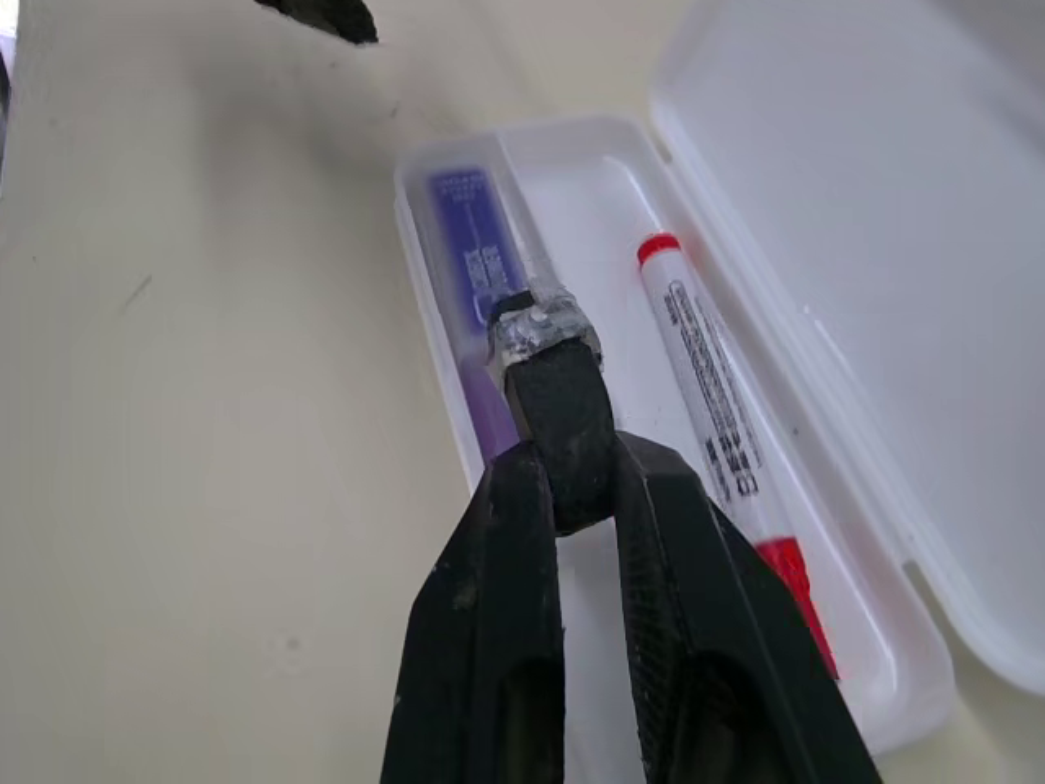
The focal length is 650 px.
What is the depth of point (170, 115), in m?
0.245
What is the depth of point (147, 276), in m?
0.206
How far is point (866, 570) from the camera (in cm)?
15.5
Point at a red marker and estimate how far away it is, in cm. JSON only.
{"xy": [745, 490], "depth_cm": 15.9}
